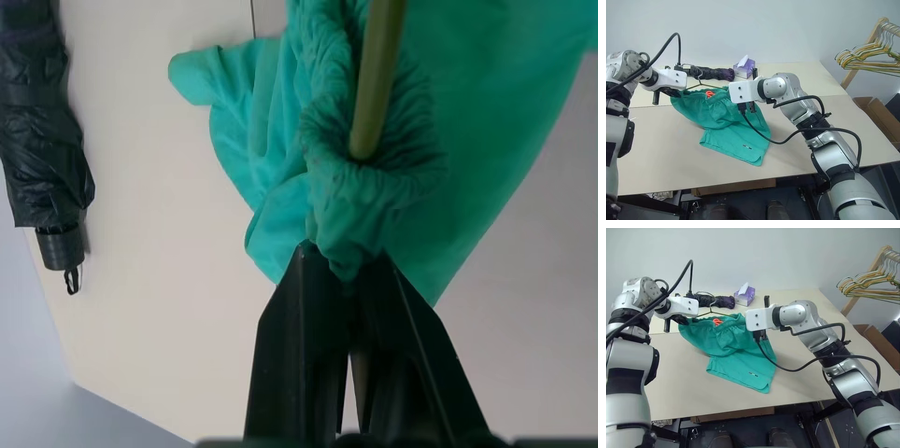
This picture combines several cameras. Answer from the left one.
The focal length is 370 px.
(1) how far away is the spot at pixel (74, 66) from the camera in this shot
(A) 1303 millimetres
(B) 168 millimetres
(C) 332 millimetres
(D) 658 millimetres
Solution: (C)
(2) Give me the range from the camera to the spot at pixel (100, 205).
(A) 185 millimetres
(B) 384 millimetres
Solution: (B)
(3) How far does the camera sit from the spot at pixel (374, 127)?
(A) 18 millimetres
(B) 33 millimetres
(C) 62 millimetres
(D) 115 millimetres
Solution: (C)
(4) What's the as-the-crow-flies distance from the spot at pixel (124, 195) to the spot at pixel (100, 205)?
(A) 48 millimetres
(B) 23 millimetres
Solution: (A)
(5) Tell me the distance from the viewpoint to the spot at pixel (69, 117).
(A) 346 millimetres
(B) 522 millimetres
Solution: (A)
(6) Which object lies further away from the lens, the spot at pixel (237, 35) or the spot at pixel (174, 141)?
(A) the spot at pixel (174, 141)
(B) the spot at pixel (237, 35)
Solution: (A)
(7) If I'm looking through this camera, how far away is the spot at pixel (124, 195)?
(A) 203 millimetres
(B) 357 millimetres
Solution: (B)
